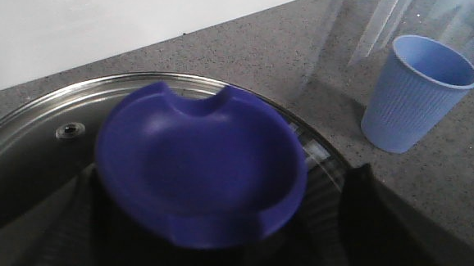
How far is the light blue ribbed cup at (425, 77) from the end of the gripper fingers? 11.4in.
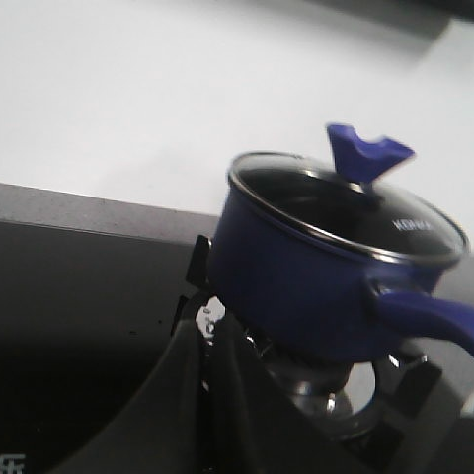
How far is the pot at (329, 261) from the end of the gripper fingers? 6.9in.
